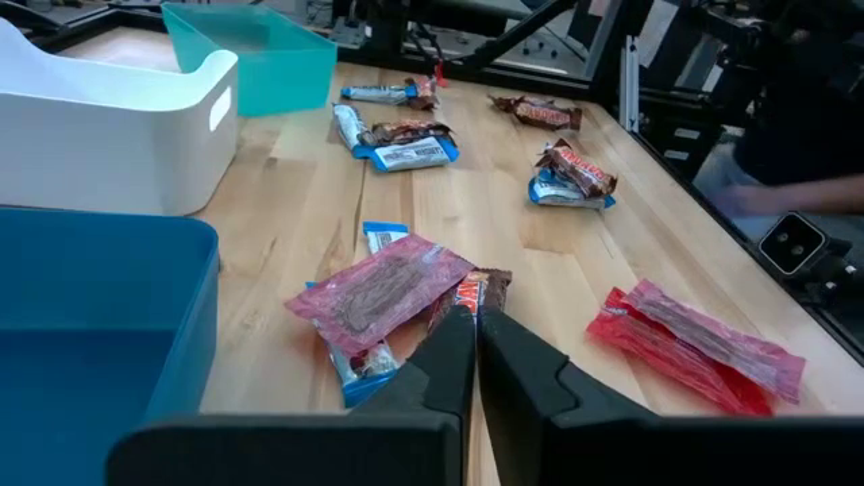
> Can you tell me whether moving the gripper 0.05 m forward would bring its fingertips beyond the blue plastic tray seen at [110, 276]?
(A) No (B) Yes
(A)
> Is the pink packet seen at [373, 296] situated within 0.09 m of the tips of the gripper's fingers, straight-line?
(A) Yes (B) No
(B)
> Choose right or left: where is the blue plastic tray seen at [110, 276] relative to the gripper jaws in the photo?
(A) right (B) left
(B)
> Taking the pink packet seen at [373, 296] as the fixed target, in which direction, right or left, must the red packet seen at [623, 326] travel within the frame?
(A) right (B) left
(B)
